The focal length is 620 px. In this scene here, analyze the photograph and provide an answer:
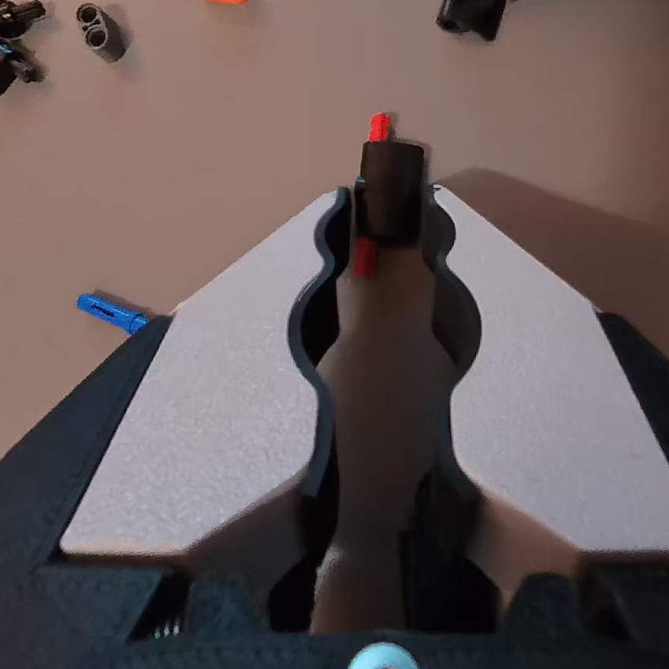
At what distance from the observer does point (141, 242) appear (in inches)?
6.63

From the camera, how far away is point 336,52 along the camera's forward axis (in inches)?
6.20

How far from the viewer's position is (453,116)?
0.149m

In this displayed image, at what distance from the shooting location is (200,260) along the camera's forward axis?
0.164m

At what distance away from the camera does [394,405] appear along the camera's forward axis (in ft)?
0.493

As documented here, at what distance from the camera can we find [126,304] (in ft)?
0.553
